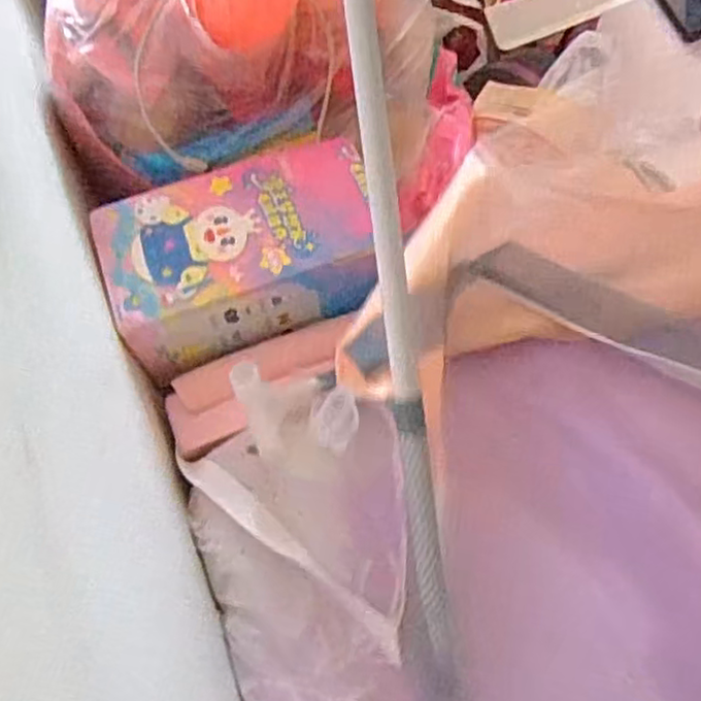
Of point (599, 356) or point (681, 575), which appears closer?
point (681, 575)

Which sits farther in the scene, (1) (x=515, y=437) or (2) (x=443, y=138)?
(2) (x=443, y=138)

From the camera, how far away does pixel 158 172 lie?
0.589 metres

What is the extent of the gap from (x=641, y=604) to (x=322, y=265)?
0.317 m

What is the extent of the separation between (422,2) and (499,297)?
0.925 feet

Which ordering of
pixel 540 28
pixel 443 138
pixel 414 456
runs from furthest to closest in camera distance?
pixel 540 28, pixel 443 138, pixel 414 456

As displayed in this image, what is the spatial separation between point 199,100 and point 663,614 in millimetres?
487

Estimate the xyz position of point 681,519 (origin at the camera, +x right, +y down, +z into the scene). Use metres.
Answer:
(0.227, 0.115, 0.488)

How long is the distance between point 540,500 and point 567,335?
127mm

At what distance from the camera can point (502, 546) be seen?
1.547 ft

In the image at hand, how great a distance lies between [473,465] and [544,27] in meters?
0.866

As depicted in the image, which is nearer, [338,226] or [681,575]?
[681,575]

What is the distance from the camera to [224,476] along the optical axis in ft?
1.685

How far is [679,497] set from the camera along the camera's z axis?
0.494m

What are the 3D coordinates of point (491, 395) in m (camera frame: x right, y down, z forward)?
(0.103, 0.033, 0.525)

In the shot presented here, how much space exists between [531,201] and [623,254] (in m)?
0.080

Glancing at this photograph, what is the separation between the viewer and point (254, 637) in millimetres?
474

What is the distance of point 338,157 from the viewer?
0.567 metres

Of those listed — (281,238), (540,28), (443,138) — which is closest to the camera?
(281,238)

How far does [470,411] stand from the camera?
0.515 meters

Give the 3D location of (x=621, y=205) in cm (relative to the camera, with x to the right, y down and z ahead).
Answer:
(21.2, -11.3, 56.0)

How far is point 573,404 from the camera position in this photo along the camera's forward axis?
527mm

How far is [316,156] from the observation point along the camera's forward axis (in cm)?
56.9
